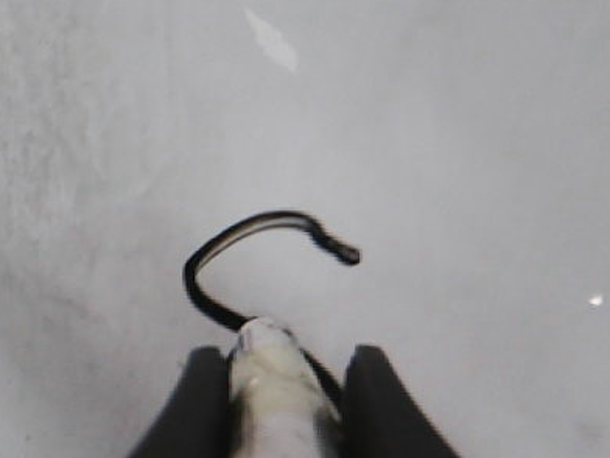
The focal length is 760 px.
Depth of the spot at (70, 317) from the viewer, in millimeters? Answer in a sentence.

The depth is 220 mm.

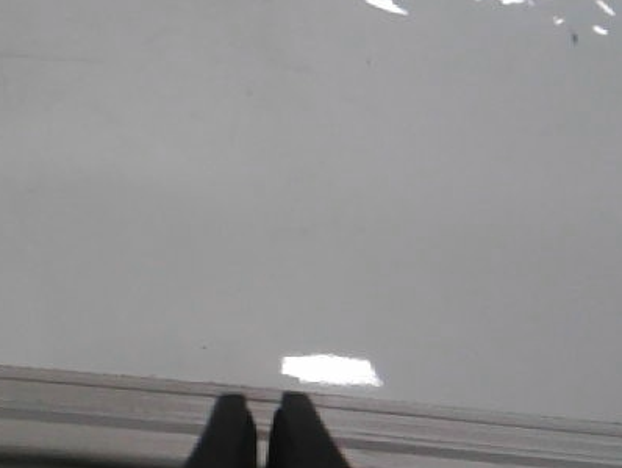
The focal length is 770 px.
Depth of the spot at (13, 133) from the viewer, in millimeters? Answer in a sentence.

The depth is 183 mm.

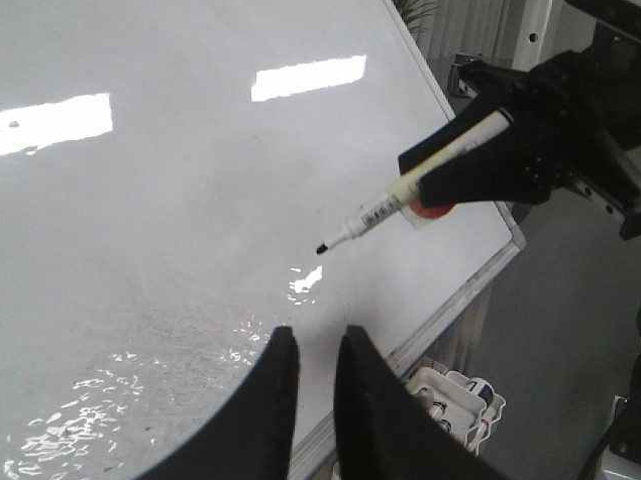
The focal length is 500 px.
Depth of the spot at (410, 278) from the viewer, in millimeters? Answer in a sentence.

The depth is 472 mm.

